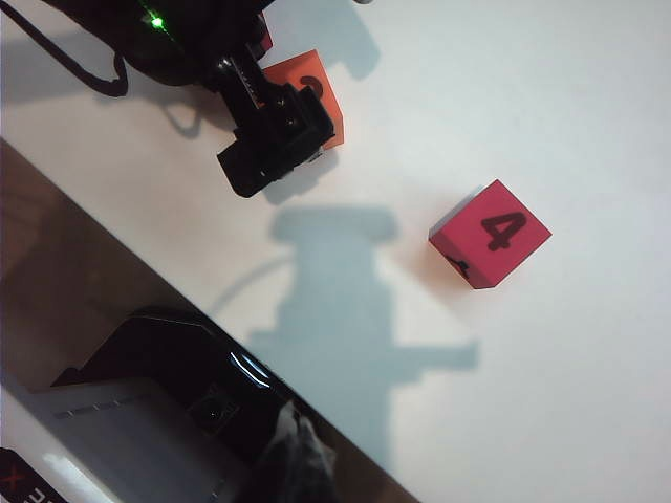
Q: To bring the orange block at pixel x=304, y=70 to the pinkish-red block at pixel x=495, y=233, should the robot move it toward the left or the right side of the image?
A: right
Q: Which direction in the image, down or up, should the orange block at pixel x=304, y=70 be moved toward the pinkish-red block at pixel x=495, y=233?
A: down
